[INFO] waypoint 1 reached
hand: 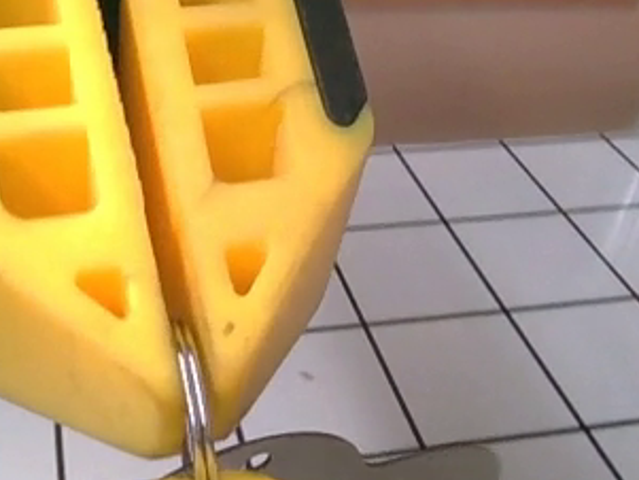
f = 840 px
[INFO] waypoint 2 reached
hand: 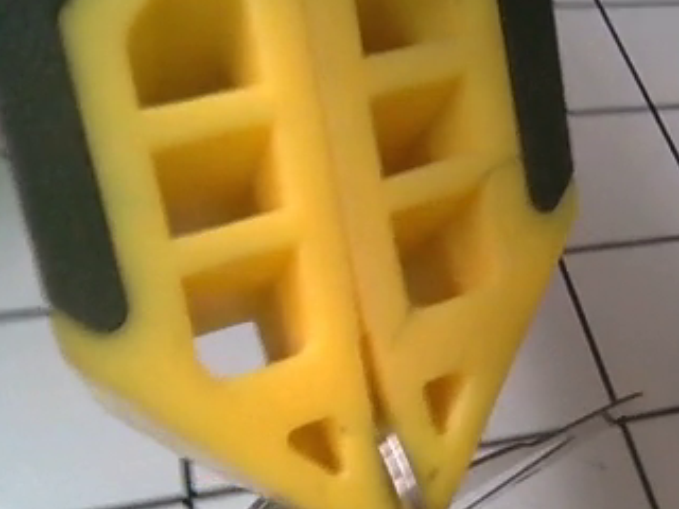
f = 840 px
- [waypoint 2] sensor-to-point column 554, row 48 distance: 8.1 cm
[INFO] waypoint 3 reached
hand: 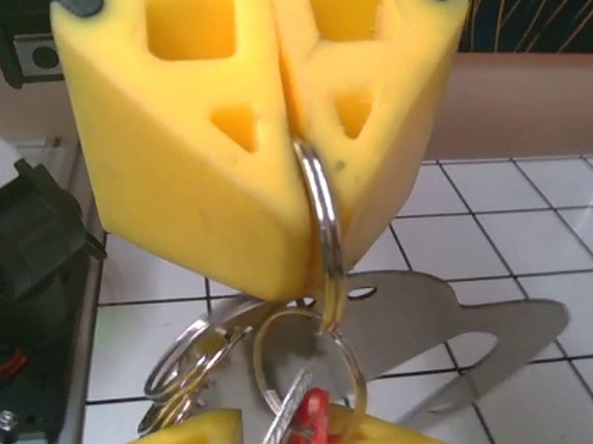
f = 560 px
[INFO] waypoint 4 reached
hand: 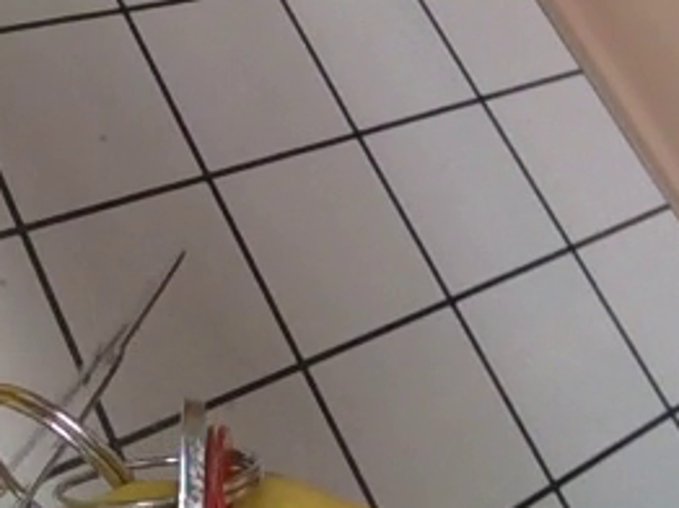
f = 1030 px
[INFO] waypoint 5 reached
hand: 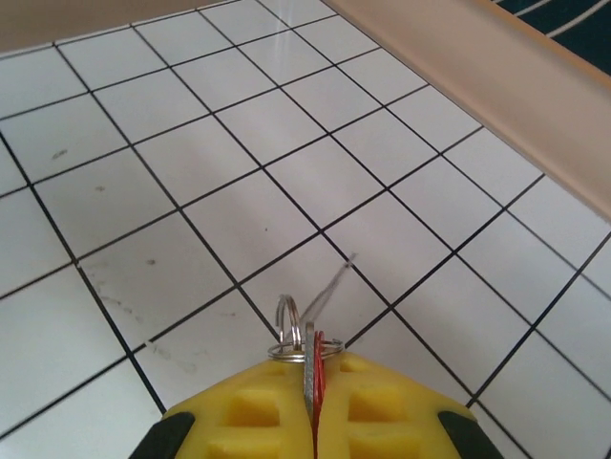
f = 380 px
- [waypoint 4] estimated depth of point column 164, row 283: 45.6 cm
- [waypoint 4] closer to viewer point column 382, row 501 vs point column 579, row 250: point column 382, row 501
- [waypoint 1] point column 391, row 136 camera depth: 82.3 cm
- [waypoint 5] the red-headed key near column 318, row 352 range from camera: 8.1 cm
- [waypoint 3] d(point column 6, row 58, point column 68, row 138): 61.3 cm
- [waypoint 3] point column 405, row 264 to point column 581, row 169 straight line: 32.6 cm
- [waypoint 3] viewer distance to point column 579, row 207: 66.3 cm
